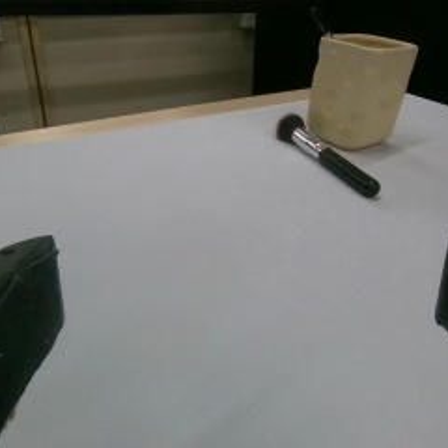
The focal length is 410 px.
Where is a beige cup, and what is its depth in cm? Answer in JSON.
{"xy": [364, 66], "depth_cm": 40.2}
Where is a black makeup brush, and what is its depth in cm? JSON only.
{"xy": [292, 133], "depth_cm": 45.6}
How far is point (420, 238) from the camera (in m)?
0.317
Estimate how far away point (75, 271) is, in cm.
26.0
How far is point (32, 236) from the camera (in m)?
0.289
